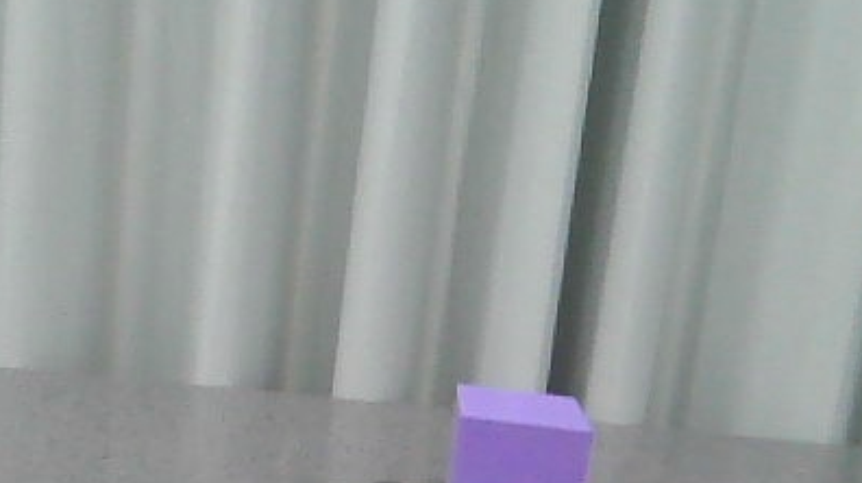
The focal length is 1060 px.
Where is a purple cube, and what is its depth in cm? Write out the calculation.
Position in the image: (521, 455)
Opposite edges: (452, 462), (586, 476)
Size in pixels = sqrt((586 - 452)^2 + (476 - 462)^2) = 135 px
True size ≈ 6.1 cm
Depth = focal length * true size / size in pixels = 1060 * 6.1 / 135 = 47.9 cm
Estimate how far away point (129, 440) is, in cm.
59.2
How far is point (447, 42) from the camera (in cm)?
70.3
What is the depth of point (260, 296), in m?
0.732
